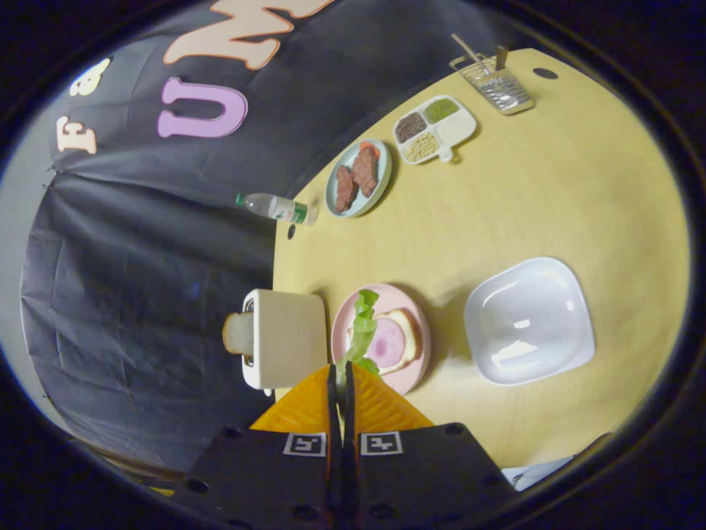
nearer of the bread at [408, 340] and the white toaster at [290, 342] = The bread
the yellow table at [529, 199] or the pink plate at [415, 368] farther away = The pink plate
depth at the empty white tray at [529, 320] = 214 millimeters
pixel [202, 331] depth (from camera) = 789 millimeters
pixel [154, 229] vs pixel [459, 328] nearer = Pixel [459, 328]
